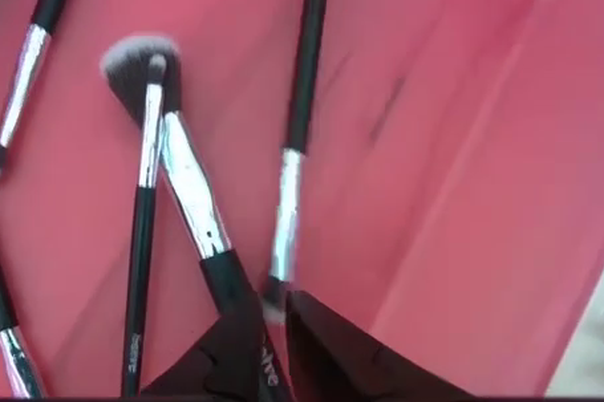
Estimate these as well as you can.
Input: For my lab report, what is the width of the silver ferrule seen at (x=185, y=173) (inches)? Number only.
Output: 0.5
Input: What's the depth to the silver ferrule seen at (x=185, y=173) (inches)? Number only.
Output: 5.5
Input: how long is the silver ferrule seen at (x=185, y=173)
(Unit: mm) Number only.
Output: 47
